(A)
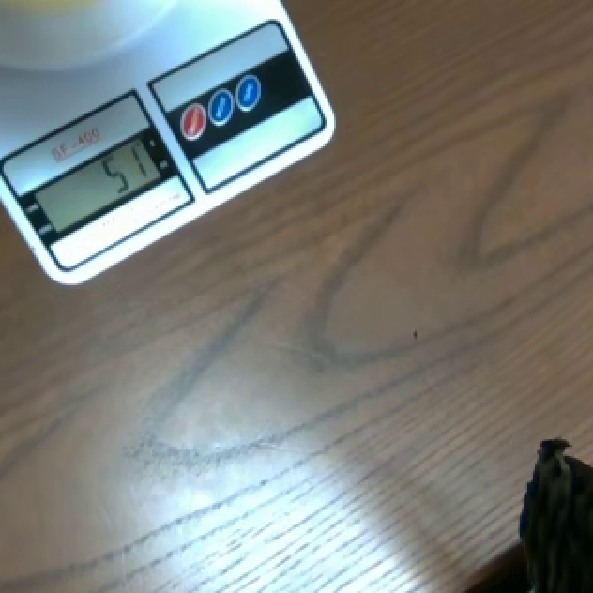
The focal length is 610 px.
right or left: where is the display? left
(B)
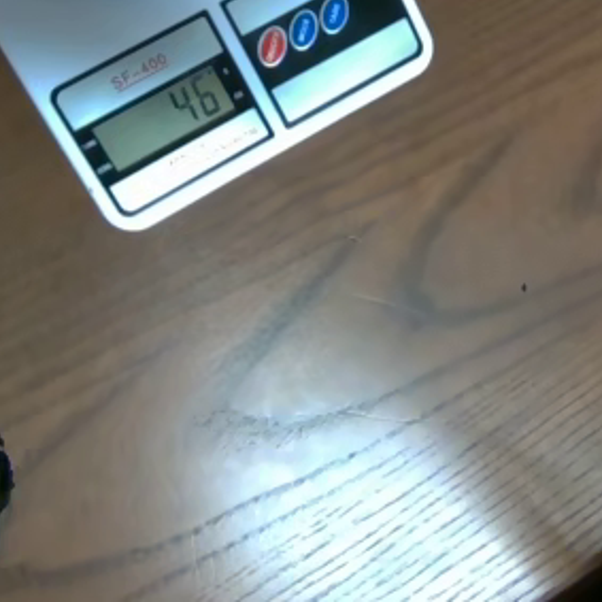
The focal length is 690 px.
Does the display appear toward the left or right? left
